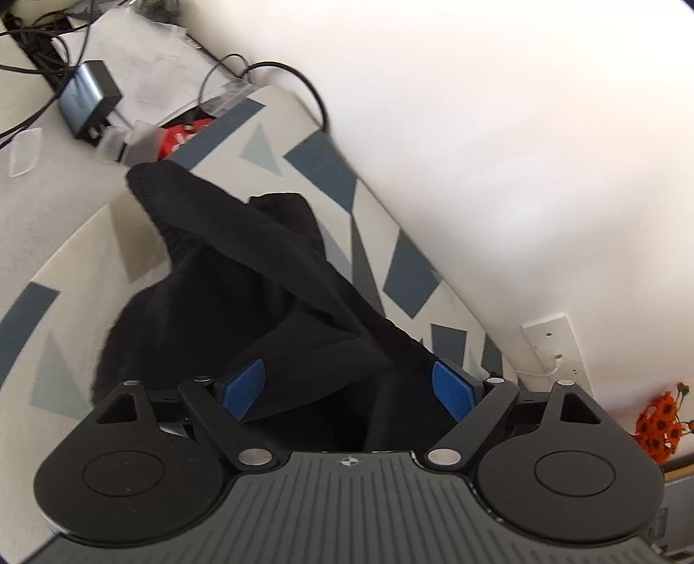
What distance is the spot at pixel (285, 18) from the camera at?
approximately 29.2 centimeters
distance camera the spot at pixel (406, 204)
approximately 45.6 centimeters
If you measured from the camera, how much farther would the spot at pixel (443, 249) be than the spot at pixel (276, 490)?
approximately 44.3 centimeters
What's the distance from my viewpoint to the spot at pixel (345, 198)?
approximately 40.7 centimeters
